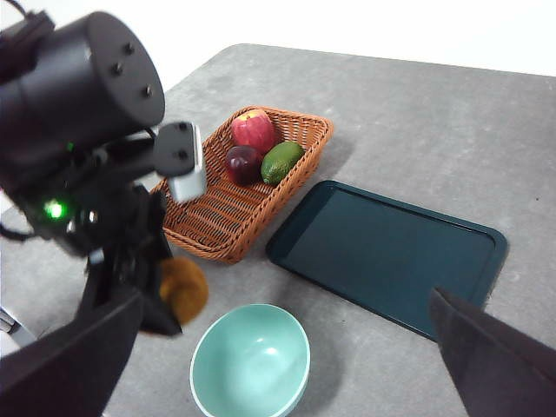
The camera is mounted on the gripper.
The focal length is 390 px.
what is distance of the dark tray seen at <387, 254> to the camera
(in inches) Its depth is about 19.2 in.
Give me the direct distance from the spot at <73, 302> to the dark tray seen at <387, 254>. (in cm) roughly 43.5 cm
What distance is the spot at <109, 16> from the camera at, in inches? 8.1 in.
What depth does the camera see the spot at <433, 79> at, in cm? Roughly 72.8 cm from the viewpoint.
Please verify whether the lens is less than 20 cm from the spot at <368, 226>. No.
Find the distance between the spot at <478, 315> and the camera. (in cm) I'd estimate 10.1 cm.
